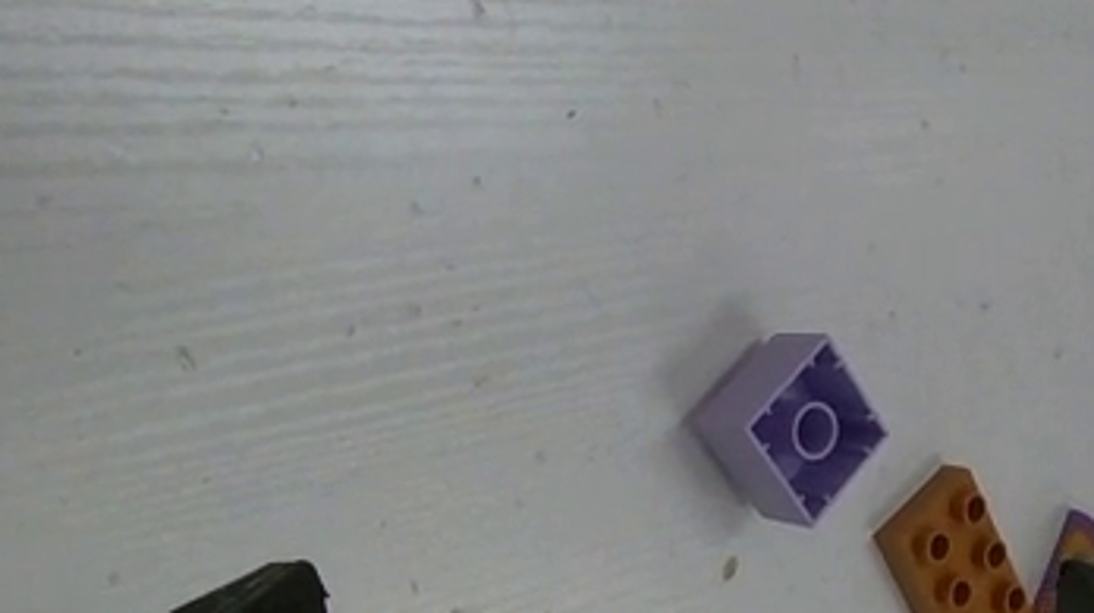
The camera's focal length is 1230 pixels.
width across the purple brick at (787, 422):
3.7 cm
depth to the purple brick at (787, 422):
27.5 cm
